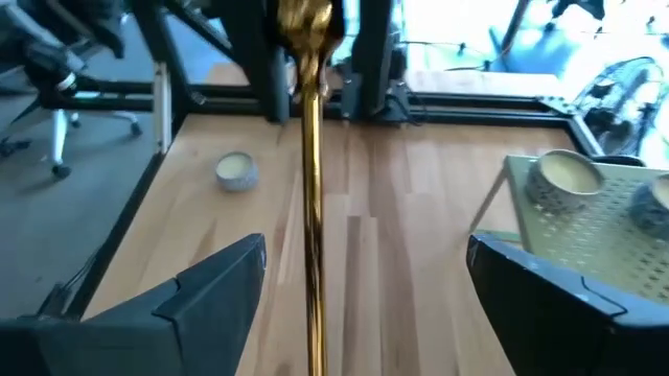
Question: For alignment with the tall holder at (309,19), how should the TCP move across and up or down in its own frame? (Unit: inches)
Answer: left 0.8; up 2.6

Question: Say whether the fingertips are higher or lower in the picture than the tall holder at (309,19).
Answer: lower

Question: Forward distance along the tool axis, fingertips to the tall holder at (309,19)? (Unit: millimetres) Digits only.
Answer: 9

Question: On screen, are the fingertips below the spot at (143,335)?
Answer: no

